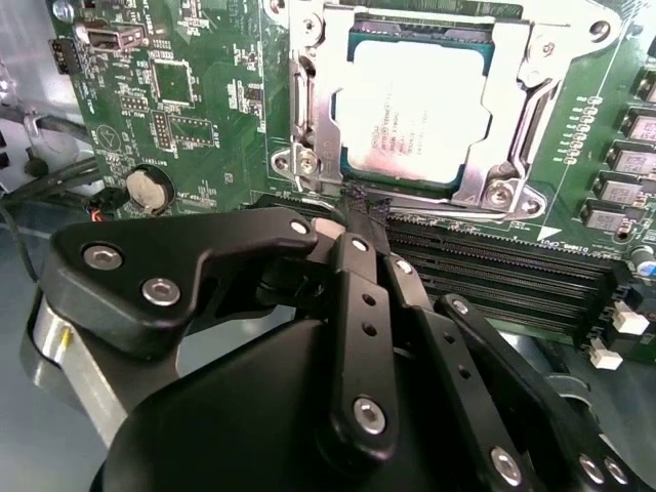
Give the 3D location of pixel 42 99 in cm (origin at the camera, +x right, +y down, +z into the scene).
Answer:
(-14.1, -7.2, 20.0)

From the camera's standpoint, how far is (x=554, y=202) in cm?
14.0

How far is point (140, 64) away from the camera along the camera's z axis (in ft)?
0.514

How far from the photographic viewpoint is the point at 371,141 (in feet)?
0.455

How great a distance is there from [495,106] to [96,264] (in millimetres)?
114

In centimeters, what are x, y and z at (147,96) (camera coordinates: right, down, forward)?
(-7.3, -6.0, 16.4)

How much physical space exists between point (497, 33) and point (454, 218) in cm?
6.5

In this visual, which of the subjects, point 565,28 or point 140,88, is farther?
point 140,88

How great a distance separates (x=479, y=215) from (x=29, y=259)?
0.214m

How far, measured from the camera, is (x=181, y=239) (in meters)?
0.086

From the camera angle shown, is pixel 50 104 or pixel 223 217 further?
pixel 50 104

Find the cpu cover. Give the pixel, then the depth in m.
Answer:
(509,96), 0.120 m

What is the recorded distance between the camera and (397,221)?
6.36 inches

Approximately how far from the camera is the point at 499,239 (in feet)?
0.505

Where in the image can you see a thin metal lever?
[299,104]

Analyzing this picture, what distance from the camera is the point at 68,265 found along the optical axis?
2.63 inches

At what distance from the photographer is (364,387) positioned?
68 millimetres

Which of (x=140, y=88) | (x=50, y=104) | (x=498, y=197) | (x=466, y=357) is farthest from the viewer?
(x=50, y=104)

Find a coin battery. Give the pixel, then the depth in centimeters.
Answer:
(150, 189), 18.4 centimeters

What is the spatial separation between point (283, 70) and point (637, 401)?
0.182 m
